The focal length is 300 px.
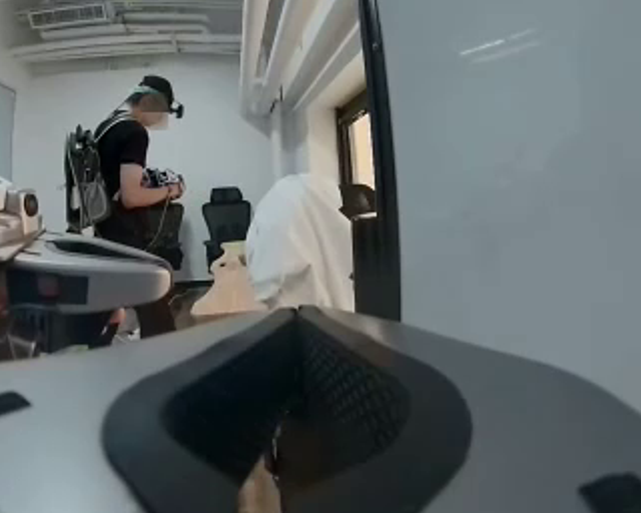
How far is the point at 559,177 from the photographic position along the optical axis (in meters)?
0.096

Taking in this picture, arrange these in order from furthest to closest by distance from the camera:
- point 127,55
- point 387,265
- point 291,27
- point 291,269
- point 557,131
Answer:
1. point 127,55
2. point 291,27
3. point 291,269
4. point 387,265
5. point 557,131

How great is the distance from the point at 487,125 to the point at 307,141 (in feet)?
7.735

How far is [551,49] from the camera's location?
79 mm

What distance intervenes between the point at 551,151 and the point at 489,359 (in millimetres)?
79

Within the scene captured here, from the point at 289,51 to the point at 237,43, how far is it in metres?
1.358

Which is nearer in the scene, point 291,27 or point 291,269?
point 291,269

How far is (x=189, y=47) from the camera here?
236.6cm

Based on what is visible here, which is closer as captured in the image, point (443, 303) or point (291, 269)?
point (443, 303)

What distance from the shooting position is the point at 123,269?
0.547ft

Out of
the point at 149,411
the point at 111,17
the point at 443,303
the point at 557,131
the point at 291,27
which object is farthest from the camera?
the point at 111,17

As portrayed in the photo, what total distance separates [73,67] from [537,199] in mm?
4096

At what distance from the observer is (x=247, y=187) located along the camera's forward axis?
10.319 feet

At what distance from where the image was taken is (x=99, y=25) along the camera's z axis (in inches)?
74.08

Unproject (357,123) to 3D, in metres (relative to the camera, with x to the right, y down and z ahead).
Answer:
(0.286, -0.966, 2.069)

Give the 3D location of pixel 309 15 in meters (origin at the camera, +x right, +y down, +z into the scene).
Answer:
(-0.042, -1.155, 1.154)

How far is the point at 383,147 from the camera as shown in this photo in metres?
0.187

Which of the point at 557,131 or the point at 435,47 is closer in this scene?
the point at 557,131

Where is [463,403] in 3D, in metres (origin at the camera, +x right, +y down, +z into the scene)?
(0.030, 0.033, 0.064)

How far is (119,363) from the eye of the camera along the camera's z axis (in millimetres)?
70

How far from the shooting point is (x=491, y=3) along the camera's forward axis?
0.091 metres

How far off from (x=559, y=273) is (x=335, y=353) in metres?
0.091

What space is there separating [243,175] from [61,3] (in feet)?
8.579
